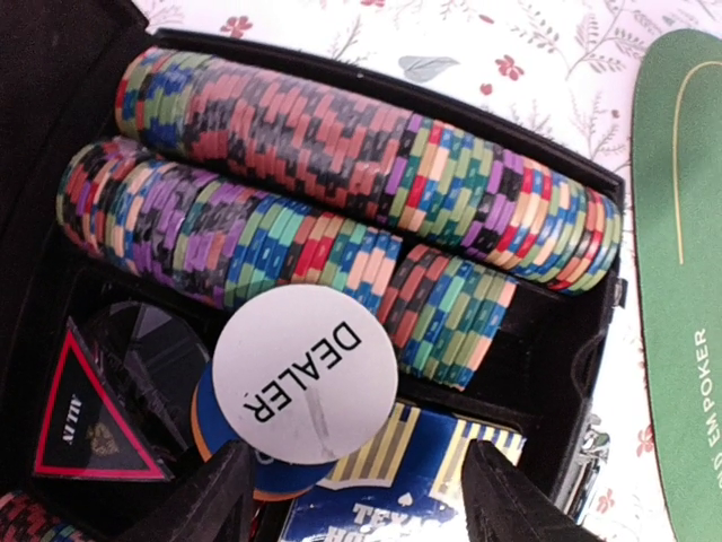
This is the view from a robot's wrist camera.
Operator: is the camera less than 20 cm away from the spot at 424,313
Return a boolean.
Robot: true
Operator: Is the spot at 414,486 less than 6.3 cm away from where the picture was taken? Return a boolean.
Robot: false
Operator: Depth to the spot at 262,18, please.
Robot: 16.6 cm
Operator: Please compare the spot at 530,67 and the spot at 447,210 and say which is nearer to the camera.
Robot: the spot at 447,210
